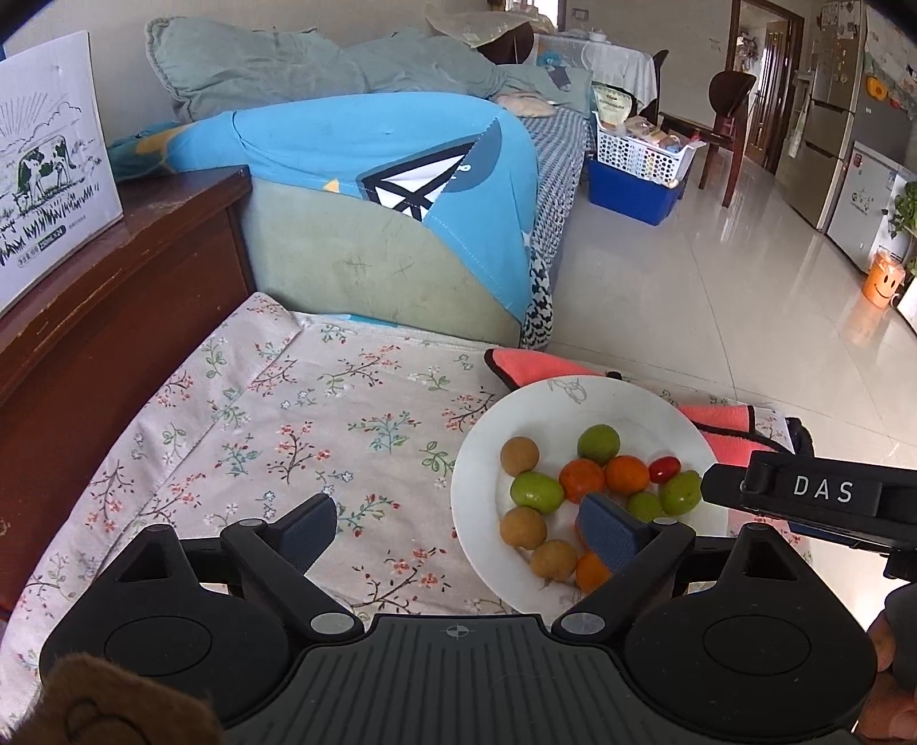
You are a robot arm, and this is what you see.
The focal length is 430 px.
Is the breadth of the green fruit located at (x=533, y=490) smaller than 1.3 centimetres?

No

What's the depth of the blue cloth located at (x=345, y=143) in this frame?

32.7 centimetres

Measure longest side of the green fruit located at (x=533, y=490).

3.6 centimetres

